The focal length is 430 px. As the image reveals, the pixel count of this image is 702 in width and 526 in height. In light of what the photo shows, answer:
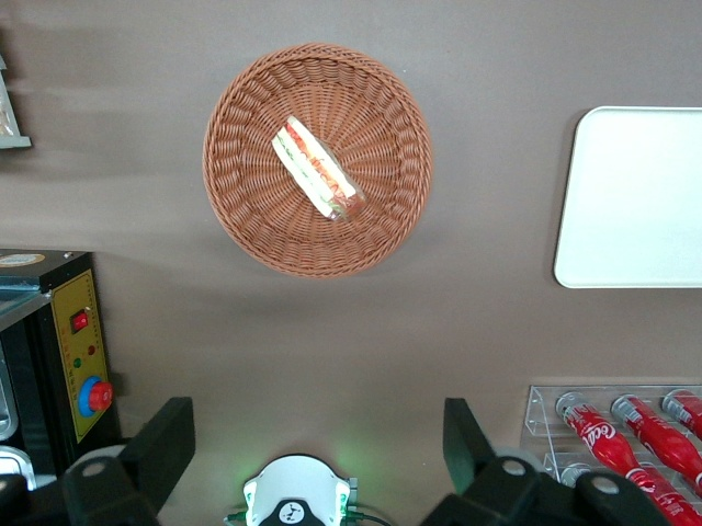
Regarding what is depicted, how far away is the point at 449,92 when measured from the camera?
574 mm

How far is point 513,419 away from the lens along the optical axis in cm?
74.1

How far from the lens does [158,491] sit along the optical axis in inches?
4.75

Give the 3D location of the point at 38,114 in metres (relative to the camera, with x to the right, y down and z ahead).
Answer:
(-0.418, -0.205, 0.562)

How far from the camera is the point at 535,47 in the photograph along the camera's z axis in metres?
0.56

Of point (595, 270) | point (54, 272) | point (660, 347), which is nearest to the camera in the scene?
point (54, 272)

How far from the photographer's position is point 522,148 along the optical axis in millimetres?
600

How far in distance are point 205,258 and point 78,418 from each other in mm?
280

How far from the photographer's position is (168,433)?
127 millimetres

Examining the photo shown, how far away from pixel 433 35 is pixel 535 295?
409 mm

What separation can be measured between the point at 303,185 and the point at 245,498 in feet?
1.95

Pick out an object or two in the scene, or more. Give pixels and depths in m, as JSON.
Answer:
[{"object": "basket", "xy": [247, 209], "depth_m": 0.593}]

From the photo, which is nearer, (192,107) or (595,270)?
(192,107)

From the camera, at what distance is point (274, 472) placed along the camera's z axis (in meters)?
0.71

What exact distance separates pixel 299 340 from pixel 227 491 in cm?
33.4

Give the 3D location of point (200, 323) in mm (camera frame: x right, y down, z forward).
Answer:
(-240, 86, 663)

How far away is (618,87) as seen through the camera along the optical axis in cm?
57.9

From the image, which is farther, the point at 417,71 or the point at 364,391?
the point at 364,391
